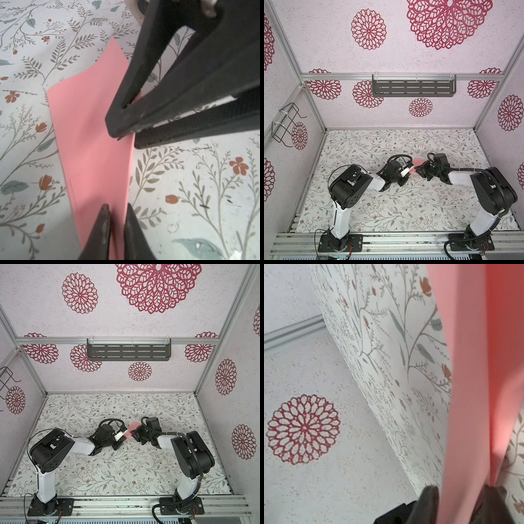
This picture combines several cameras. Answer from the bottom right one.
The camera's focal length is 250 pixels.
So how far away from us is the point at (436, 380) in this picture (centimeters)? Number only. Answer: 18.4
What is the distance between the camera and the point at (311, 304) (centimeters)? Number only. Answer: 72.8
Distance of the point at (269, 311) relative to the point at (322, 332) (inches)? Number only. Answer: 6.1
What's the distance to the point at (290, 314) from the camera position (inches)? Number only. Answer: 29.0
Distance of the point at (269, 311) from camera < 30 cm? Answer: No.
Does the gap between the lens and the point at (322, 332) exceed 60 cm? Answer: Yes.
